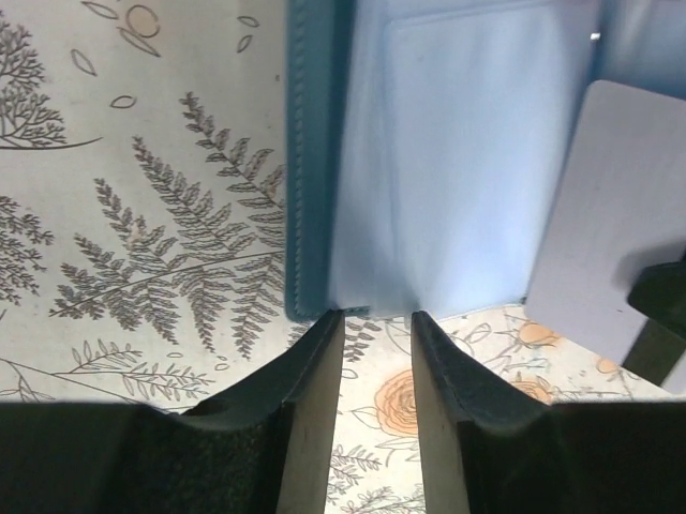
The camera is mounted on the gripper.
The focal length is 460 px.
In camera coordinates, the whitish credit card located at (637,213) has a depth of 11.4 cm.
A string stretched from the whitish credit card located at (637,213) to point (204,326) would measure 14.0 cm.
The estimated distance from point (149,51) to point (54,352) is 11.0 cm.
Point (396,49) and point (337,57) are 1.5 cm apart.
The depth of point (54,352) is 16.9 cm.
